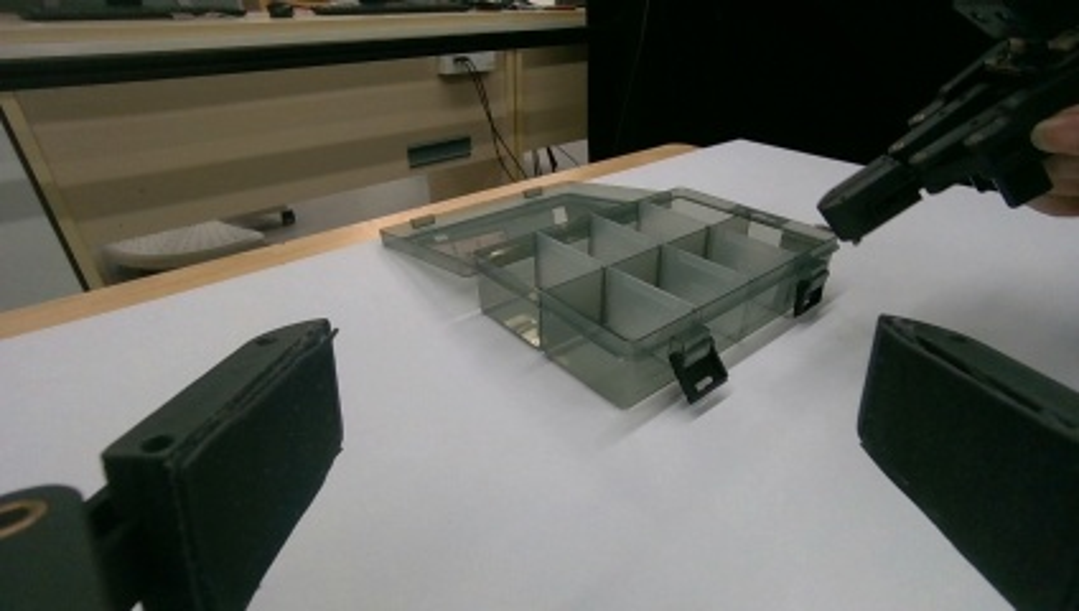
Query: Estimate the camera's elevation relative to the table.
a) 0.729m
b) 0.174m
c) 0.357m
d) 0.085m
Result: b
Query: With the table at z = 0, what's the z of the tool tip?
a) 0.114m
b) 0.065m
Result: a
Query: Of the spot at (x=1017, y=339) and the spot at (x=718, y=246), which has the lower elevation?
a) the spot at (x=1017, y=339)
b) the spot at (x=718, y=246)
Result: a
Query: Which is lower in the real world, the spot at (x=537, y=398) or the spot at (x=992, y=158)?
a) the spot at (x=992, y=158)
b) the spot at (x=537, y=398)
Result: b
